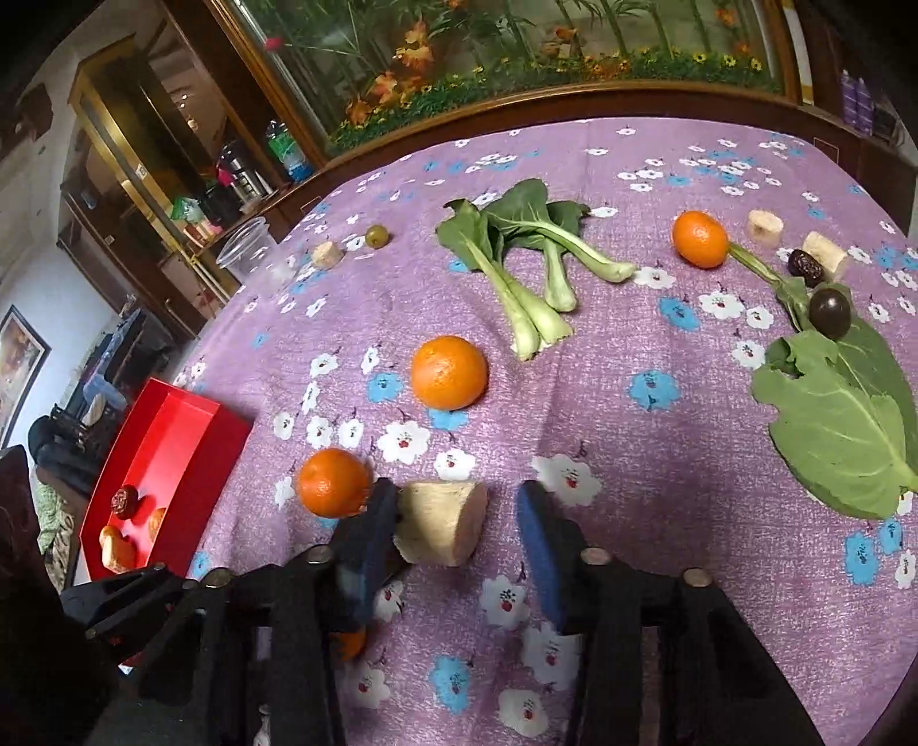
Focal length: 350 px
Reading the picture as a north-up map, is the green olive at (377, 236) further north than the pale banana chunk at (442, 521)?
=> yes
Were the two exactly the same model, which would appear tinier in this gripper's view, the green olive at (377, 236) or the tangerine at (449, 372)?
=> the green olive
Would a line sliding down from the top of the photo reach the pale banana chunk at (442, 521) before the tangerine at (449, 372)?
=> no
